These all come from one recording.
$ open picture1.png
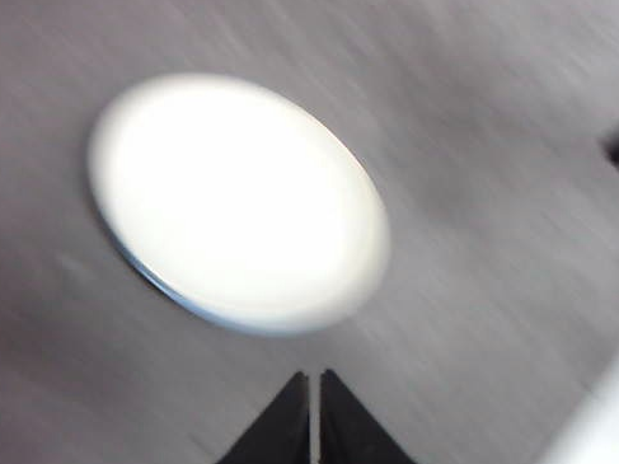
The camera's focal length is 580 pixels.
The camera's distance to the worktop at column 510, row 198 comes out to 56.1 cm.
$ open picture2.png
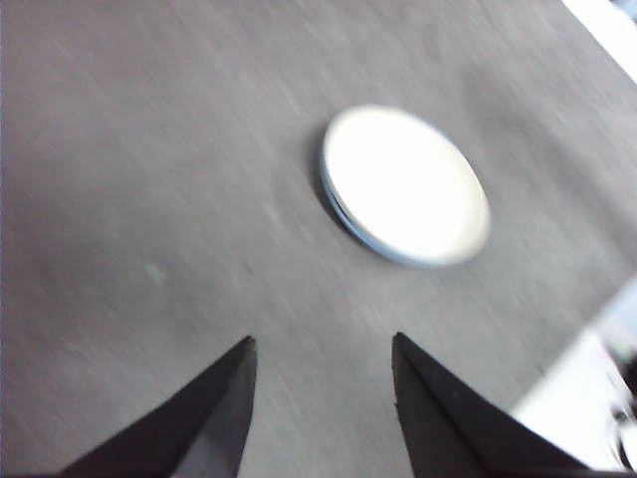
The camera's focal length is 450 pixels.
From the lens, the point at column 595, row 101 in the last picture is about 77.1 cm away.
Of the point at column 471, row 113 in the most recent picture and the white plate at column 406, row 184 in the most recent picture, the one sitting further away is the point at column 471, row 113 in the most recent picture.
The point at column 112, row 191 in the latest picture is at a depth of 40.7 cm.
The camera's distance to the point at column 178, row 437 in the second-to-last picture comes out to 34.9 cm.
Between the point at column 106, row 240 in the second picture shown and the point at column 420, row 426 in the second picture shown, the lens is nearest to the point at column 420, row 426 in the second picture shown.
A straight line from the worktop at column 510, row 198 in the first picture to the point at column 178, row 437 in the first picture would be 38.1 cm long.
